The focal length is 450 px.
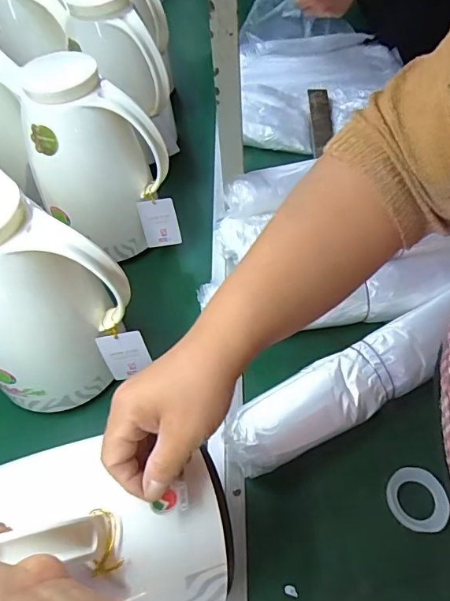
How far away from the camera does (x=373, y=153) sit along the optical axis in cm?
31.4

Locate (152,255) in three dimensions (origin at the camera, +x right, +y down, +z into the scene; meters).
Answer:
(-0.108, -0.068, 0.679)

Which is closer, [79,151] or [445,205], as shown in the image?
[445,205]

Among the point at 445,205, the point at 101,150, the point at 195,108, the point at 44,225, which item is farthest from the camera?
the point at 195,108

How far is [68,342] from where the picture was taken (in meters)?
0.489

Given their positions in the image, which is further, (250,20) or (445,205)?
(250,20)

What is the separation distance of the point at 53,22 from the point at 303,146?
1.497 feet

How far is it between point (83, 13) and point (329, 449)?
66.2 centimetres

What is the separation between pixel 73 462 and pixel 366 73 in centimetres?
93.2

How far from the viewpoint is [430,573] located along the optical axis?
0.417m

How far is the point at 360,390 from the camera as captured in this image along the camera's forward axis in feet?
1.585

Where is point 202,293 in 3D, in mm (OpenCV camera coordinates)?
(-29, -8, 577)

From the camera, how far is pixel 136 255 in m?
0.670

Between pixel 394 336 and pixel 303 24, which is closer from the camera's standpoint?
pixel 394 336

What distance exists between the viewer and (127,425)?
0.282 m

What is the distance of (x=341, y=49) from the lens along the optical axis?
100.8 cm

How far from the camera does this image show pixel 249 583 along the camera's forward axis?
1.381 feet

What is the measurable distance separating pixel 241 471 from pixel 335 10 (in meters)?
0.861

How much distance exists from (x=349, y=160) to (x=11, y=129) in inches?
21.26

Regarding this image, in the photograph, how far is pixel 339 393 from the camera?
1.564 ft

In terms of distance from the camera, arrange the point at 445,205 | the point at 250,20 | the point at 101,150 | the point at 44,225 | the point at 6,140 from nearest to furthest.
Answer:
the point at 445,205, the point at 44,225, the point at 101,150, the point at 6,140, the point at 250,20

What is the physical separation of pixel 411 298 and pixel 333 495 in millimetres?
258

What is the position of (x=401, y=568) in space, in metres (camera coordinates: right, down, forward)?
(0.166, 0.251, 0.422)
